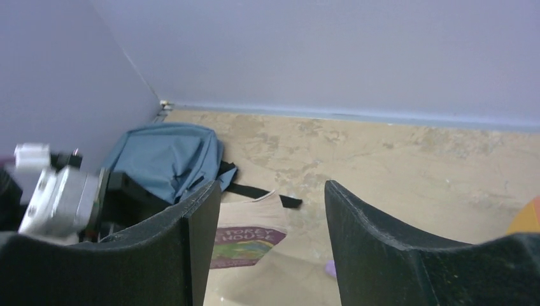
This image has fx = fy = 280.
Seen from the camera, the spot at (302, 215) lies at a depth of 55 centimetres.
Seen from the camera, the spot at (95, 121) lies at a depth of 81 centimetres.
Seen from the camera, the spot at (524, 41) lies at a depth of 46 centimetres.
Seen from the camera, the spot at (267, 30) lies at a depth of 63 centimetres.
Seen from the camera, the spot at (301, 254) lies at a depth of 50 centimetres.
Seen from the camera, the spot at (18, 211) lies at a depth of 25 centimetres.
